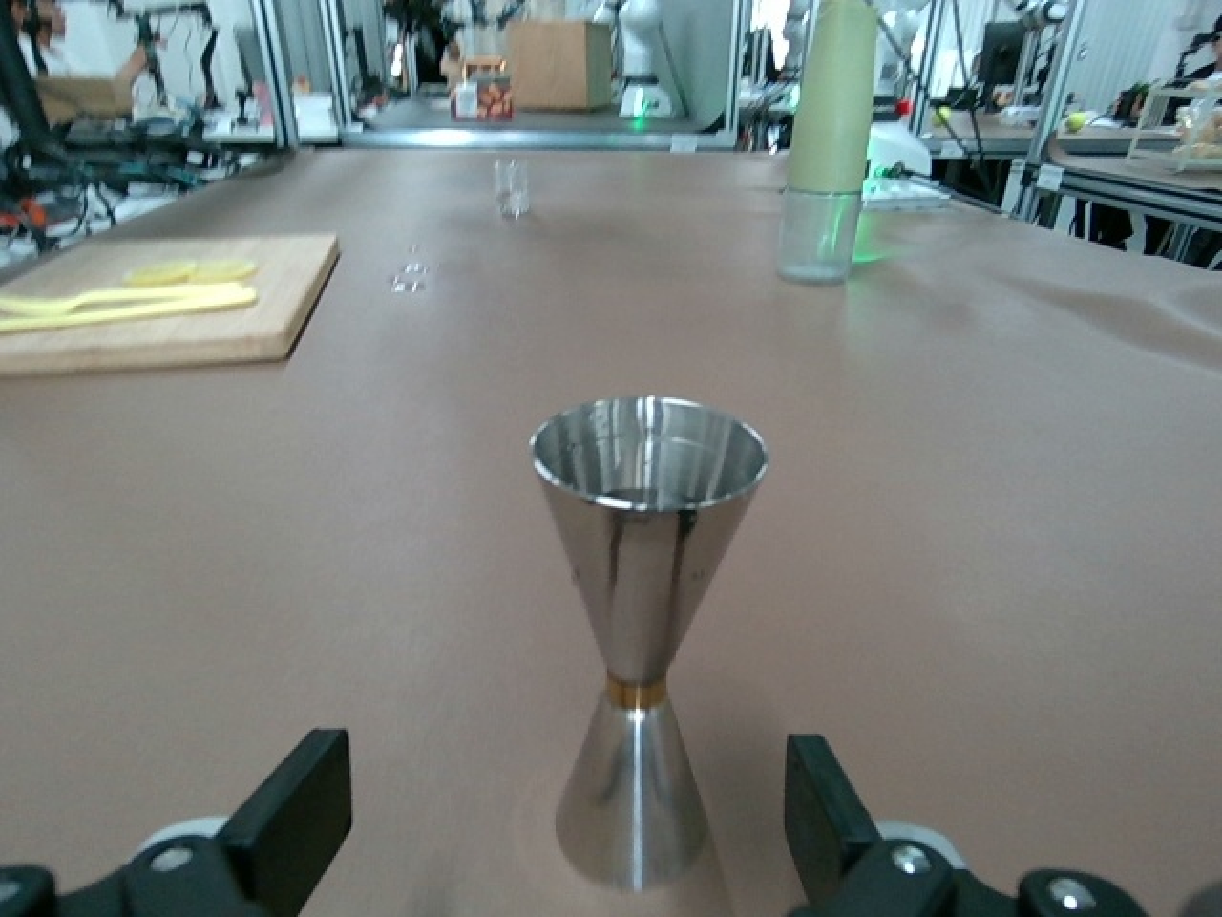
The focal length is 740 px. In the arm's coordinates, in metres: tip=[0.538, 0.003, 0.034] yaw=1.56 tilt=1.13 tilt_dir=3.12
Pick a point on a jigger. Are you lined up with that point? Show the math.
Jigger: pixel (646, 554)
Going straight down, the gripper lands at: (579, 870)
Offset right in the image ≈ 0.016 m
Offset up in the image ≈ 0.008 m
Image right, in the arm's axes = (cos(yaw), sin(yaw)) = (cos(1.56), sin(1.56)) = (0.011, 1.000)
Image up, in the arm's axes = (-sin(yaw), cos(yaw)) = (-1.000, 0.011)
Move = offset right × image right + offset up × image up = 0.016 × (0.011, 1.000) + 0.008 × (-1.000, 0.011) = (-0.008, 0.016) m
Target = tip + move = (0.538, 0.003) + (-0.008, 0.016) = (0.530, 0.019) m
Distance to move = √((-0.008)² + 0.016²) = 0.018 m
Lined up (within 0.02 m)? 0.018 < 0.02, so yes
